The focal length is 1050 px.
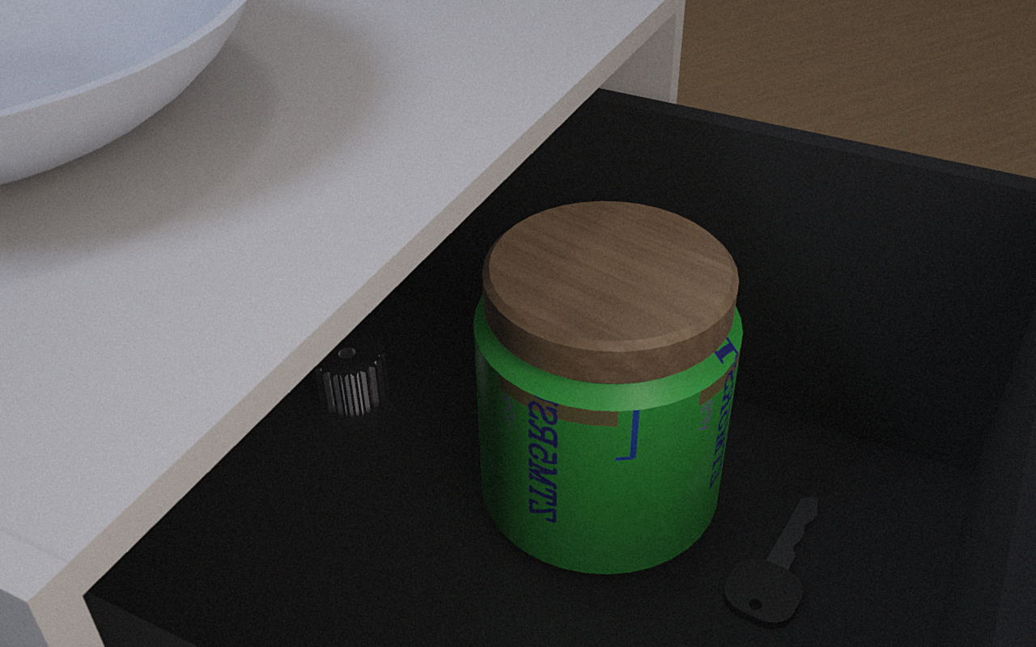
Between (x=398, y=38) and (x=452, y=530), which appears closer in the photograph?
(x=398, y=38)

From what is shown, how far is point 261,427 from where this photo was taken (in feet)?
1.256

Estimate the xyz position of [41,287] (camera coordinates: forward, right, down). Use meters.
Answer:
(0.205, -0.093, -0.007)

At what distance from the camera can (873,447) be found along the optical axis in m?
0.370

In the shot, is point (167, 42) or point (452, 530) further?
point (452, 530)

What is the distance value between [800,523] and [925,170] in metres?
0.118

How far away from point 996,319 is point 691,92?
2093 millimetres

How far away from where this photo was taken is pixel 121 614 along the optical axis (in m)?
0.187

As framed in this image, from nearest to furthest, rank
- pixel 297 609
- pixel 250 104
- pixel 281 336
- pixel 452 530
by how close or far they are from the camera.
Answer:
pixel 281 336, pixel 250 104, pixel 297 609, pixel 452 530

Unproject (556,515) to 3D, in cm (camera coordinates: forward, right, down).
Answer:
(30.9, 1.1, 5.7)

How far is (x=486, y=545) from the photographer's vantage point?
0.338m

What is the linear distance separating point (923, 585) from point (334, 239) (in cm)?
21.8

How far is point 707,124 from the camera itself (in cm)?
33.2

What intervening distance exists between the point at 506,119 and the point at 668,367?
78mm

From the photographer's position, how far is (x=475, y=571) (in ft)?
1.082

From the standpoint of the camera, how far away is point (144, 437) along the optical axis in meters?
0.171

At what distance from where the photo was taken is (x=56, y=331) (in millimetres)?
194

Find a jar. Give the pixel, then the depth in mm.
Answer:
(605,383), 279 mm
